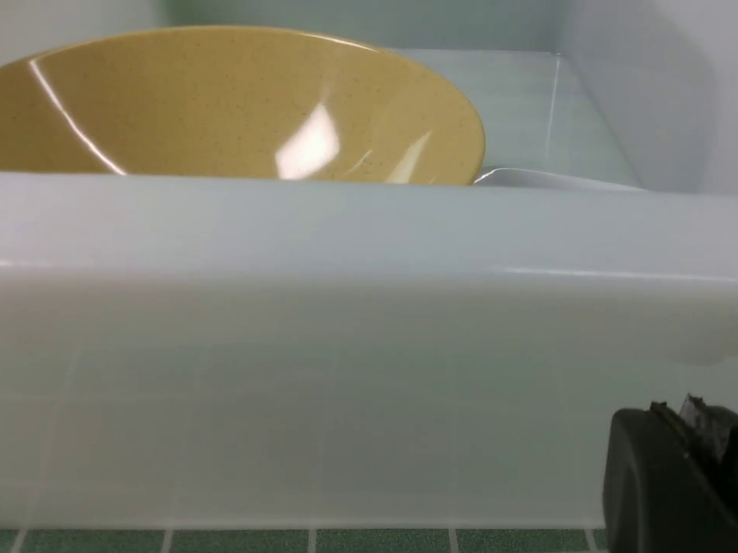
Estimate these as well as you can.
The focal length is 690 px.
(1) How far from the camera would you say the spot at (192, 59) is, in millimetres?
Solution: The depth is 382 mm.
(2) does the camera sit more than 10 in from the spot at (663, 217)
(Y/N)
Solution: N
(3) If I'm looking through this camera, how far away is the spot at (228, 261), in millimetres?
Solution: The depth is 127 mm.
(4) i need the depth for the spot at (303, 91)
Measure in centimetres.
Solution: Looks like 38.2 cm.
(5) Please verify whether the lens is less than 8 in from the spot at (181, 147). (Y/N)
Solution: N
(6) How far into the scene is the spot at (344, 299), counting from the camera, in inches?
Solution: Somewhere near 5.0 in.
